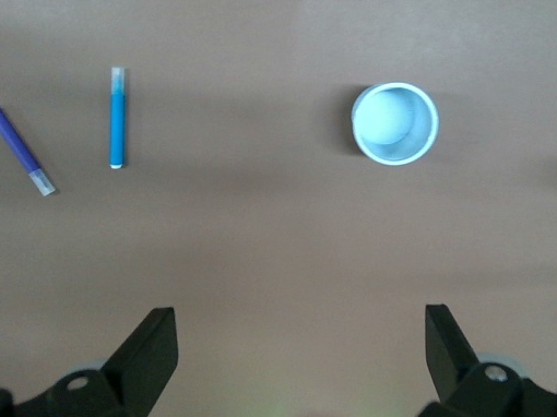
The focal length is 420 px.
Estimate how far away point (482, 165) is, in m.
0.563
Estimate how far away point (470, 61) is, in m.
0.532
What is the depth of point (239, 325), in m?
0.620
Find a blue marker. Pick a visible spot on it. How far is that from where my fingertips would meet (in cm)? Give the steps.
Where the fingertips would meet: pixel (301, 312), depth ≈ 16.4 cm
Blue marker: pixel (116, 159), depth ≈ 55.0 cm
Forward = object depth - fingertip depth = 55.0 - 16.4 = 38.6 cm
Right of the fingertips ≈ -26.8 cm
Down from the fingertips ≈ -5.8 cm
Straight-line distance = √(forward² + right² + down²) = √(38.6² + (-26.8)² + (-5.8)²) = 47.3 cm
